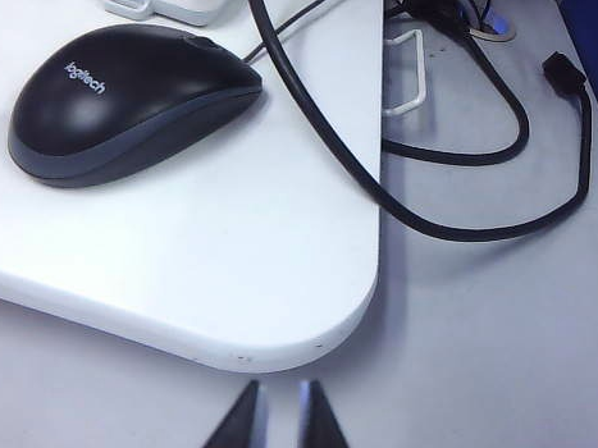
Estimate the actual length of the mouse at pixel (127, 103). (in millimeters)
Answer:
95 mm
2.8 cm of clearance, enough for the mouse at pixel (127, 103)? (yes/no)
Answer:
no
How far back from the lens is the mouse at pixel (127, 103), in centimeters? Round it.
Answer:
22 cm
